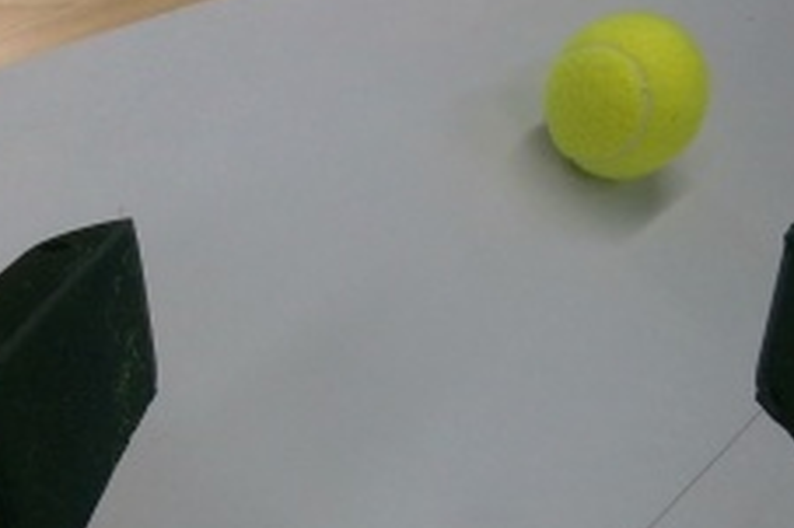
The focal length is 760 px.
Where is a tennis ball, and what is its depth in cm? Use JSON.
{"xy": [627, 75], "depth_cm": 28.9}
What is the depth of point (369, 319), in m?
0.27
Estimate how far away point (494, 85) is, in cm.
35.9
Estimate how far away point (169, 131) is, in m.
0.30
